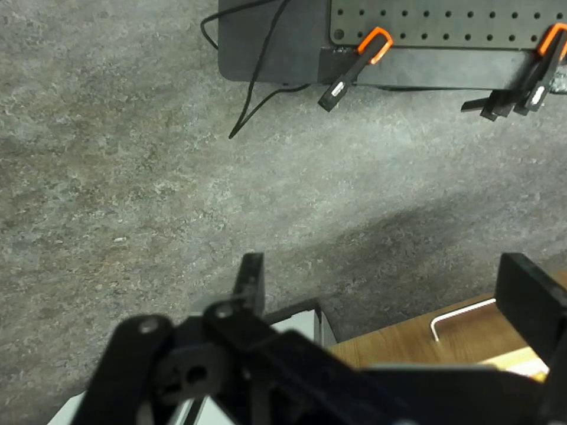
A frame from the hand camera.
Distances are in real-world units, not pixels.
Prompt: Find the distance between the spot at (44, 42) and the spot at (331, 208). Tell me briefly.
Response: Close to 1.04m.

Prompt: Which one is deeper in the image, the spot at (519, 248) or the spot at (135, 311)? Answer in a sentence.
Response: The spot at (135, 311) lies farther out.

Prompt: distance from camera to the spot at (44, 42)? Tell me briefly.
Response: Approximately 1.38m.

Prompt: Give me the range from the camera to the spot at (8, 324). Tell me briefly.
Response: About 1.60m.

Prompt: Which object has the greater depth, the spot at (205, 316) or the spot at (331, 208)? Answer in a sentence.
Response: The spot at (331, 208) is more distant.

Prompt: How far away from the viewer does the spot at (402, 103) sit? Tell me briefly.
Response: Approximately 1.28m.

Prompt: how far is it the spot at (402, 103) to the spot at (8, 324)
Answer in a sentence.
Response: It's about 1.57m.

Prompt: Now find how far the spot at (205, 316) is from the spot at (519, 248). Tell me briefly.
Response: Roughly 1.41m in a straight line.

